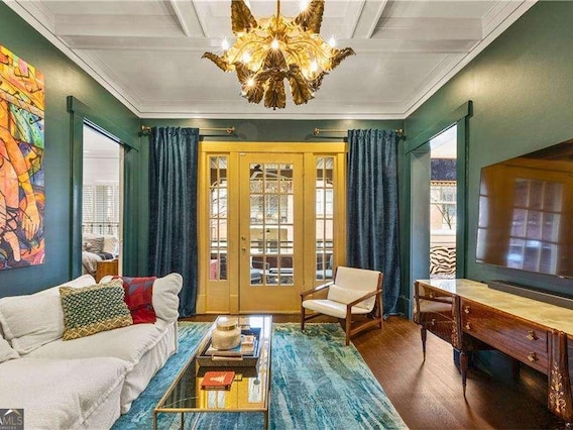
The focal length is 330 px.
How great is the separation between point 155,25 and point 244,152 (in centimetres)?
202

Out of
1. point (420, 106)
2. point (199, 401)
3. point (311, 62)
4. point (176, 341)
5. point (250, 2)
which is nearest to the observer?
point (199, 401)

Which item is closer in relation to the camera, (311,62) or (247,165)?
(311,62)

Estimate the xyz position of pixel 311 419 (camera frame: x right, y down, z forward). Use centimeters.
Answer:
(16, 130, 208)

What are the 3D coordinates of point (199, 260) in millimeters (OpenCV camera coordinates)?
(-1192, 626, 4426)

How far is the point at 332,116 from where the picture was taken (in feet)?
14.8

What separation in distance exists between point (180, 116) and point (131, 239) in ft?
5.87

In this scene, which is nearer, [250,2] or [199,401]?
[199,401]

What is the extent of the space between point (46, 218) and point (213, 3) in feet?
7.00

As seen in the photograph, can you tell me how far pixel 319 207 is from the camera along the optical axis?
457 centimetres

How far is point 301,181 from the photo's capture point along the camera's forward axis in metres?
4.53

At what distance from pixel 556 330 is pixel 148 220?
4.24 meters

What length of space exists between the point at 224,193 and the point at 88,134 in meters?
2.92

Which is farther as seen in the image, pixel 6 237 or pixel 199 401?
pixel 6 237

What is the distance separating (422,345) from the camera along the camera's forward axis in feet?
10.5

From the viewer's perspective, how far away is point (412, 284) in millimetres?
4287

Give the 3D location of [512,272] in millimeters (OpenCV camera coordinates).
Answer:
(1674, 422, 2430)

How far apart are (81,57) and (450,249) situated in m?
6.75

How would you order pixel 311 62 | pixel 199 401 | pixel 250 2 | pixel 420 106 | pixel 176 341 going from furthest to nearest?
1. pixel 420 106
2. pixel 176 341
3. pixel 250 2
4. pixel 311 62
5. pixel 199 401

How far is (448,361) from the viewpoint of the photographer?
9.77ft

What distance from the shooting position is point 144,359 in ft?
7.79

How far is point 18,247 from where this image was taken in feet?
7.44

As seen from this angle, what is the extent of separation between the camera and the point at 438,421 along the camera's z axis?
82.1 inches
